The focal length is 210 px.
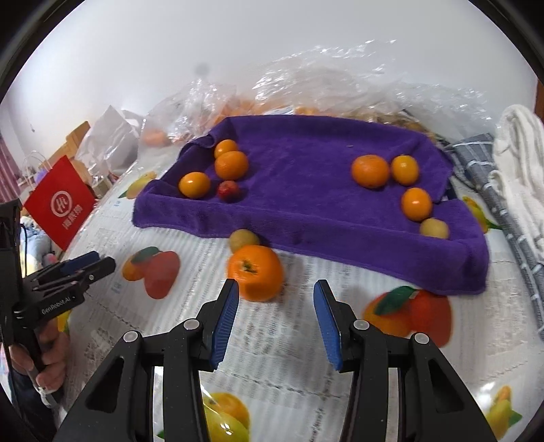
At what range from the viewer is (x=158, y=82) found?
15.09 inches

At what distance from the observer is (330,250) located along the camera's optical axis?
16.1 centimetres

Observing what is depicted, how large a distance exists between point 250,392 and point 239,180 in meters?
0.217

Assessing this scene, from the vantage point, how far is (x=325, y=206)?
0.201 meters

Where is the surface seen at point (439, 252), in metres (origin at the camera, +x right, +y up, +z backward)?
(0.123, -0.016, -0.122)

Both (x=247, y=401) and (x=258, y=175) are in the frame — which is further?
(x=258, y=175)

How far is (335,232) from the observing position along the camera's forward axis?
0.485 ft

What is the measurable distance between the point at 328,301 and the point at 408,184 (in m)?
0.182

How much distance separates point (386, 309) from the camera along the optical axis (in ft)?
0.441

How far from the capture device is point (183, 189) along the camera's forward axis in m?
0.222

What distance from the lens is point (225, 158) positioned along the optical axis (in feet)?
0.759

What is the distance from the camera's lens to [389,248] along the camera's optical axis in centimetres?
13.9

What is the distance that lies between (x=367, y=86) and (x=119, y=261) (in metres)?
0.433

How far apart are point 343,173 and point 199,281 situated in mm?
192

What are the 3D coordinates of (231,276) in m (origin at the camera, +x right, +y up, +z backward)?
(-0.030, -0.030, -0.135)

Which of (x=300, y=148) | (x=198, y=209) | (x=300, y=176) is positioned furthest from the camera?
(x=300, y=148)

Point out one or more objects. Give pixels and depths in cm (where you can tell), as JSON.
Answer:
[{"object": "purple towel", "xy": [306, 204], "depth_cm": 20.6}, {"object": "small pale fruit", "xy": [243, 240], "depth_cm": 16.4}, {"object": "pale yellow fruit", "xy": [434, 228], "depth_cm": 14.2}, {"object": "white cloth", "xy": [520, 156]}, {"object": "little red fruit", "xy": [228, 189], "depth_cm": 21.1}]

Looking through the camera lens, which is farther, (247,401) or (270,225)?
(270,225)
